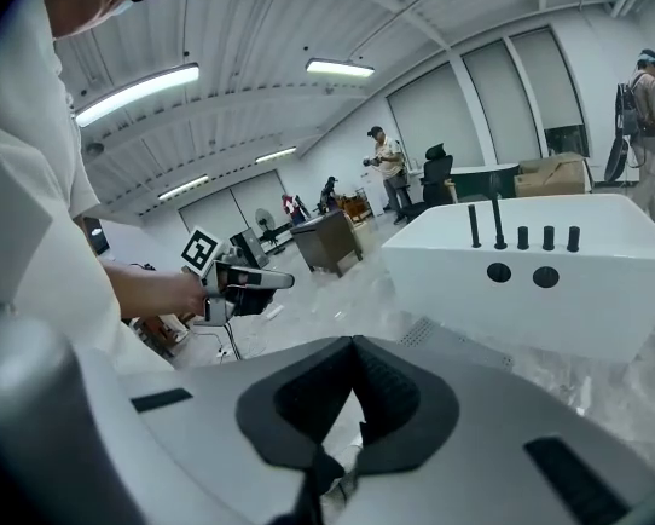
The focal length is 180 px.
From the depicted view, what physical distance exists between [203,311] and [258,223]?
521.8 cm

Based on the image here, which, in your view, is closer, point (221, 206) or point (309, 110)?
point (309, 110)

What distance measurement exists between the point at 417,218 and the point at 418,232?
0.306 meters

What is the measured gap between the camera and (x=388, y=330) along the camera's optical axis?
47.49 inches

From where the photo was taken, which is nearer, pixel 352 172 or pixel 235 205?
pixel 352 172

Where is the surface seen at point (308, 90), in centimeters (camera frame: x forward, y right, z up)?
(228.7, -39.8, 276.7)

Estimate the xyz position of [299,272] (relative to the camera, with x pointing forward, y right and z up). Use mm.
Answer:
(3069, -473, -172)

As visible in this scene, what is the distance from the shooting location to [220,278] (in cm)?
27.2

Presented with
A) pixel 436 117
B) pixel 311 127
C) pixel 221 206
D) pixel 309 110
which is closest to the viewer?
pixel 436 117

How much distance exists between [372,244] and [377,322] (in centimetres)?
153.7

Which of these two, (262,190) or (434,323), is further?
(262,190)

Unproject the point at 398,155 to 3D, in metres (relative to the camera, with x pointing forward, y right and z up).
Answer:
(2.385, 1.044, 1.632)

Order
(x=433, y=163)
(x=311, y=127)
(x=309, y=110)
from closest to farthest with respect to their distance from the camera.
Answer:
(x=433, y=163) → (x=309, y=110) → (x=311, y=127)

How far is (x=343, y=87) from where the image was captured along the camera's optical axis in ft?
8.595

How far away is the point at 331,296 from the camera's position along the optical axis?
195.9cm

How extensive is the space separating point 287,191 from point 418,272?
18.627 feet

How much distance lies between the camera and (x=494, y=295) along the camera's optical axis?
633 mm

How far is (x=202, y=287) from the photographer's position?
0.273m

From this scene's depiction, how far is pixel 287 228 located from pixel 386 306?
5203 millimetres

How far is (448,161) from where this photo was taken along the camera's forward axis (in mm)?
1649

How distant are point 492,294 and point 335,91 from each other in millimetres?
3829

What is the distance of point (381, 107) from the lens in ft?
9.845

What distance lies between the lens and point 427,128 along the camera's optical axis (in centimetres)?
269.7
